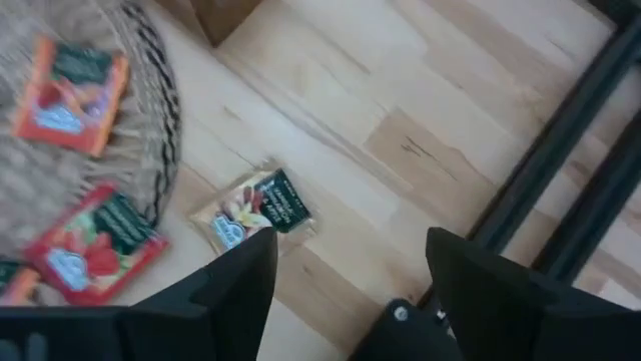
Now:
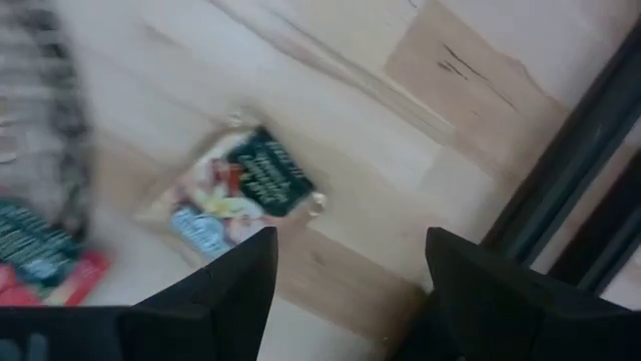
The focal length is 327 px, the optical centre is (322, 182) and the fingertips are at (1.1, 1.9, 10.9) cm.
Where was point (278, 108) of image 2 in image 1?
[293, 161]
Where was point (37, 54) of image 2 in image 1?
[166, 117]
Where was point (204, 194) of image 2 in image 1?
[237, 208]
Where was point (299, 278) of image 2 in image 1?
[293, 284]
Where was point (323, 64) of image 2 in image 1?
[325, 138]
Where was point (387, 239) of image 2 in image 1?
[358, 262]
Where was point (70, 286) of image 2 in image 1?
[137, 257]
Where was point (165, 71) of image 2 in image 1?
[230, 133]
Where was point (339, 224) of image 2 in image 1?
[326, 246]
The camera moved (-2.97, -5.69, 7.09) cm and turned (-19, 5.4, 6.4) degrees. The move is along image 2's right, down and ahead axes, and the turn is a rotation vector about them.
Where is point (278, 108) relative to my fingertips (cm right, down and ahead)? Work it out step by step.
Same point in image 1: (293, 161)
Lens distortion: small
Without the rotation = (293, 161) rotated by (19, -5.4, -6.4) degrees = (249, 50)
Shift in y = 50 − 108 = -58 px
Pixels from centre = 50 − 182 = -132 px
Depth = (focal length × move down − pixels from centre × move ahead) / shift = (327 × (-5.69) − (-132) × 7.09) / (-58) = (-1860.63 − (-935.88)) / (-58) = -924.75 / (-58) = 15.9 cm
Right of the camera = (x − centre x) × depth / focal length = (278 − 322) × 15.9 / 327 = -2.1 cm
Down from the camera = (y − centre y) × depth / focal length = (108 − 182) × 15.9 / 327 = -3.6 cm
Offset = (right, down, depth) − fingertips = (-2.1, -3.6, 15.9) − (1.1, 1.9, 10.9) = (-3.2, -5.5, 5.0) cm
Is that point where the fingertips would close? no
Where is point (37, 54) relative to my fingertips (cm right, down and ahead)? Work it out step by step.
Same point in image 1: (166, 117)
Lens distortion: small
Without the rotation = (166, 117) rotated by (19, -5.4, -6.4) degrees = (88, 8)
Shift in x = 88 − 37 = 51 px
Pixels from centre = 88 − 322 = -234 px
Depth = (focal length × move right − pixels from centre × move ahead) / shift = (327 × (-2.97) − (-234) × 7.09) / 51 = (-971.19 − (-1659.06)) / 51 = 687.87 / 51 = 13.5 cm
Right of the camera = (x − centre x) × depth / focal length = (37 − 322) × 13.5 / 327 = -11.8 cm
Down from the camera = (y − centre y) × depth / focal length = (54 − 182) × 13.5 / 327 = -5.3 cm
Offset = (right, down, depth) − fingertips = (-11.8, -5.3, 13.5) − (1.1, 1.9, 10.9) = (-12.9, -7.2, 2.6) cm
Is that point where the fingertips would close? no
